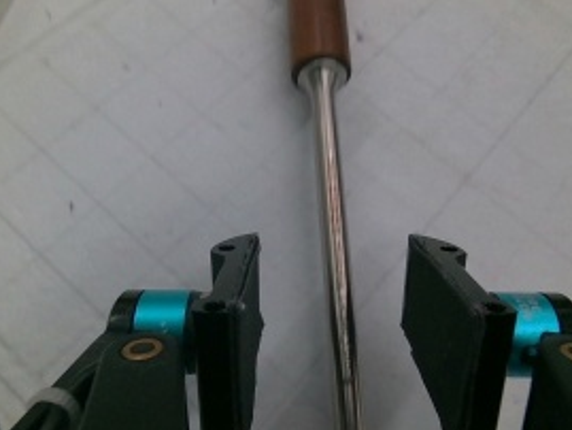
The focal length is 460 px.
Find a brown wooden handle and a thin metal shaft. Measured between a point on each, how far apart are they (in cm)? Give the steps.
Brown wooden handle: pixel (317, 32), depth ≈ 13.0 cm
Thin metal shaft: pixel (322, 77), depth ≈ 12.2 cm
Difference in the image plane ≈ 1.6 cm
Depth difference = 13.0 - 12.2 = 0.8 cm
Straight-line distance = √(difference in the image plane² + depth difference²) = √(1.6² + 0.8²) = 1.8 cm
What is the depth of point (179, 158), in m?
0.13
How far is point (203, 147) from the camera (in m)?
0.14
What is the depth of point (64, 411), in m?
0.06
